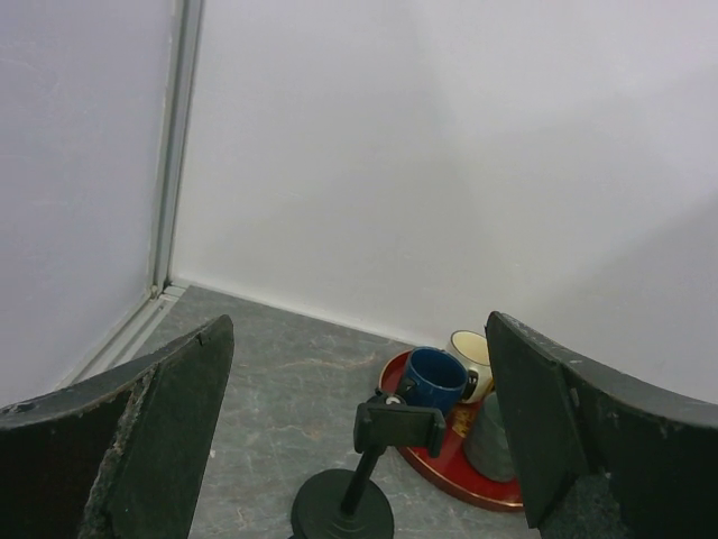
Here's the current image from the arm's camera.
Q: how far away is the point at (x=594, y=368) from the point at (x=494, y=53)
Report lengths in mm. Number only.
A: 659
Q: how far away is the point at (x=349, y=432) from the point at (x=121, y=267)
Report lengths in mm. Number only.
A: 412
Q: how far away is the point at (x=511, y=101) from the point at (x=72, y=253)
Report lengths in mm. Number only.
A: 634
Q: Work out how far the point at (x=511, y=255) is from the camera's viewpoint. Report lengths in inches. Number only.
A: 30.6
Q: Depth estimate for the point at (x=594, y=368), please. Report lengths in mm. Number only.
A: 96
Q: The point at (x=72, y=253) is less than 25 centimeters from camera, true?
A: no
